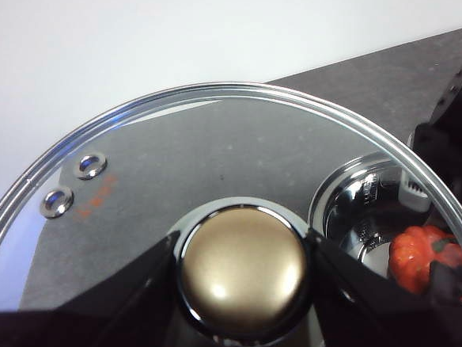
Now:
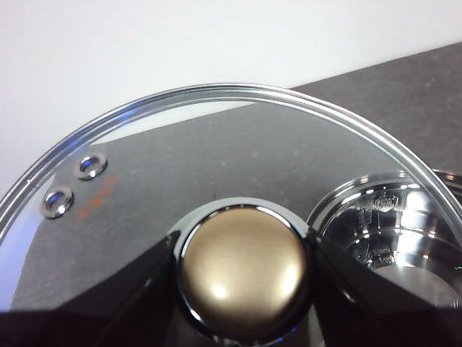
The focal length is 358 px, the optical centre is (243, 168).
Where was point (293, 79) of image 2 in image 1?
[295, 68]
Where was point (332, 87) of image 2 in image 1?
[337, 73]
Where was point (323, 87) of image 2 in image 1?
[328, 73]
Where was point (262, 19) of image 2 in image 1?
[267, 4]
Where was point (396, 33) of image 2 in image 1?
[400, 19]
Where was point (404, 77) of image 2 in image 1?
[408, 62]
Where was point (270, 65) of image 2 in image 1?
[274, 51]
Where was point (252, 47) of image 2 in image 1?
[257, 32]
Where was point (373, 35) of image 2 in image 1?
[376, 20]
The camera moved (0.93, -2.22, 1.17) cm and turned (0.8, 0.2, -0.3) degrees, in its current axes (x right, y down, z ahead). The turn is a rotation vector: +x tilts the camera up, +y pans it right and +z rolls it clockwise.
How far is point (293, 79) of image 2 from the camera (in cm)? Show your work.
In image 1: (295, 68)
Lens distortion: small
Without the rotation = (295, 68) rotated by (-0.8, -0.2, 0.3) degrees = (294, 74)
Parallax in y = 74 - 79 = -5 px, too small to triangulate
Estimated depth ≈ 83.8 cm
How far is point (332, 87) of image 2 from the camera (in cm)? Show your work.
In image 1: (337, 73)
Lens distortion: small
Without the rotation = (337, 73) rotated by (-0.8, -0.2, 0.3) degrees = (336, 79)
Parallax in y = 79 - 87 = -8 px, too small to triangulate
Estimated depth ≈ 84.5 cm
